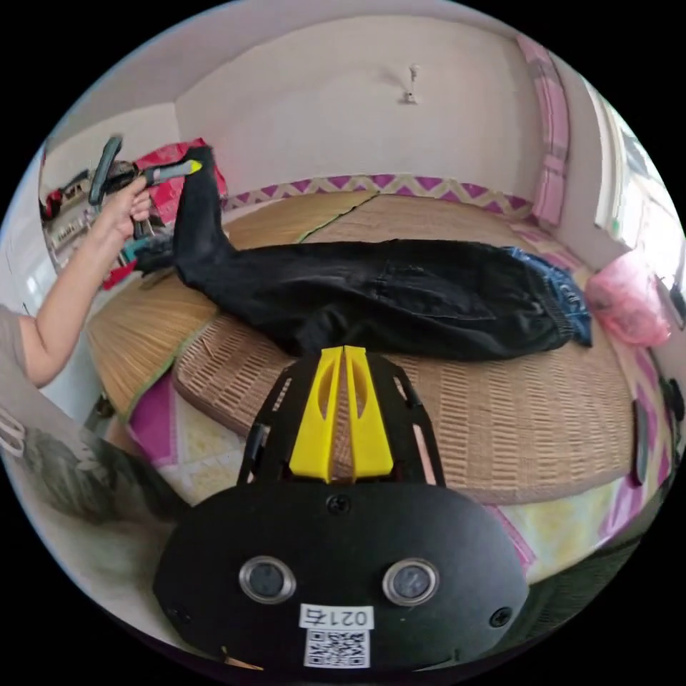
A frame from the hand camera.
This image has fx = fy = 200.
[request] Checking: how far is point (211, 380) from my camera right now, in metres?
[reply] The depth is 0.235 metres.
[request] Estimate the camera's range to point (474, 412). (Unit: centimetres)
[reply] Approximately 18.7 centimetres.
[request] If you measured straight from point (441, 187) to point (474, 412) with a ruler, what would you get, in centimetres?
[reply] Around 189.9 centimetres.
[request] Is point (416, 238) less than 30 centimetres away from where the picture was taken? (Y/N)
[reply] N
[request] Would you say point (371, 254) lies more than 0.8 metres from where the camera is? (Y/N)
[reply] N
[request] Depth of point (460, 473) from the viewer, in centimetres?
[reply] Roughly 14.9 centimetres from the viewpoint.
